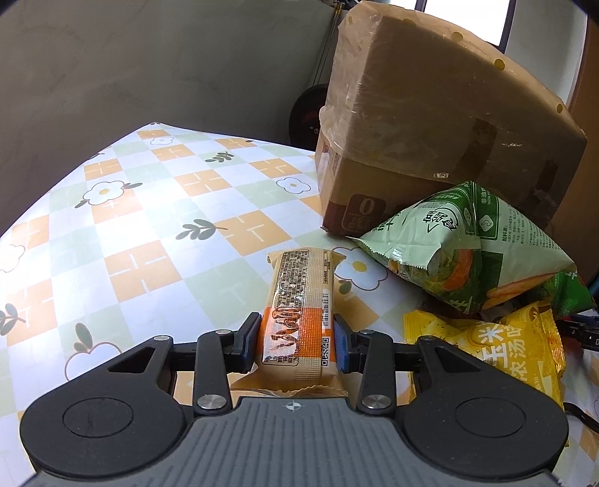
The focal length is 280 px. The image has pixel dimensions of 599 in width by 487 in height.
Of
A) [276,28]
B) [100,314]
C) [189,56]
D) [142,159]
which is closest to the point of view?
[100,314]

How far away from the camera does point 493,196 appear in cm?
16.6

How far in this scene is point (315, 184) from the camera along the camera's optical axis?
34.6 centimetres

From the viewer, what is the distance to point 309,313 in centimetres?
13.1

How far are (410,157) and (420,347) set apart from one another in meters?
0.175

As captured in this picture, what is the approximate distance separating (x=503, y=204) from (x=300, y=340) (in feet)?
0.570

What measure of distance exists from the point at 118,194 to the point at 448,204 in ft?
1.019

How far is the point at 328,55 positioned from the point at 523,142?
1463mm

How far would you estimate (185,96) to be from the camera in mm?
921

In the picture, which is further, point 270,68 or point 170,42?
point 270,68

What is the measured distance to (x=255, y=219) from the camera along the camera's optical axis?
269mm

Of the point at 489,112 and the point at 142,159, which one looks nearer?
the point at 489,112

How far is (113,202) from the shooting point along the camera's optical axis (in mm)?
250

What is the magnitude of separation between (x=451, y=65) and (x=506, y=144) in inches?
3.69

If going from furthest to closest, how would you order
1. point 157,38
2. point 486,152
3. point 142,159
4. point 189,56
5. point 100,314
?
point 189,56 → point 157,38 → point 142,159 → point 486,152 → point 100,314

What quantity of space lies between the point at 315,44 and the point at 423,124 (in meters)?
1.416

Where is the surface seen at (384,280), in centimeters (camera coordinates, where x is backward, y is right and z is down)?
(-23.9, 8.0, 2.5)

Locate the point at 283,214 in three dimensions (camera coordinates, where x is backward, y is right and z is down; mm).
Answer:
(-283, -11, -38)

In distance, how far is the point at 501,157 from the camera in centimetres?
20.0

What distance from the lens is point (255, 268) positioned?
0.728 ft

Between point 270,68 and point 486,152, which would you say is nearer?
point 486,152

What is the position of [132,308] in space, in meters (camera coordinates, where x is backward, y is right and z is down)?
(-0.168, -0.111, 0.039)

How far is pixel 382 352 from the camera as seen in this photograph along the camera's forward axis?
0.085 meters
